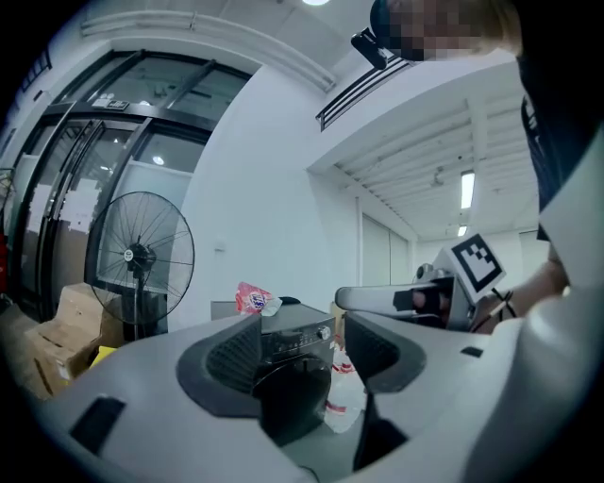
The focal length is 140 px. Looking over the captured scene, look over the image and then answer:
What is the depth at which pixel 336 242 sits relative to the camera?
1.96 meters

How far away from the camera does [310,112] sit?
6.830 ft

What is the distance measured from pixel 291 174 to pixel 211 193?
0.94m

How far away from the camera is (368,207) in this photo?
2638mm

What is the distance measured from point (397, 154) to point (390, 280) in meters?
2.83

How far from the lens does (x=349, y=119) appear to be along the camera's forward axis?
1.24 m

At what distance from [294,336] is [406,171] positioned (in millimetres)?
2594

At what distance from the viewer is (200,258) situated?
39.75 inches

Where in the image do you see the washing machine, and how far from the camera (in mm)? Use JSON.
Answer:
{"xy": [297, 343], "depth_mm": 541}

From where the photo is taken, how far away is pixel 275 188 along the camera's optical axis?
1488 millimetres

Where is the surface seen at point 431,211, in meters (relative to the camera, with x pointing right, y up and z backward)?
(3.100, 0.739, -2.706)

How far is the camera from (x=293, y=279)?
1493 millimetres

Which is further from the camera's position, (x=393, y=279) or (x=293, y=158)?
(x=393, y=279)

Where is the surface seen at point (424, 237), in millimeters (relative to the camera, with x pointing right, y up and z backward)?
(4278, 179, -4146)

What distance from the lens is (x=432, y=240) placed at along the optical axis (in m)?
3.91

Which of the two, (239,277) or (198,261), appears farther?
(239,277)

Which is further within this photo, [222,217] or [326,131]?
[326,131]

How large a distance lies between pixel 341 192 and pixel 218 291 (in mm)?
2127
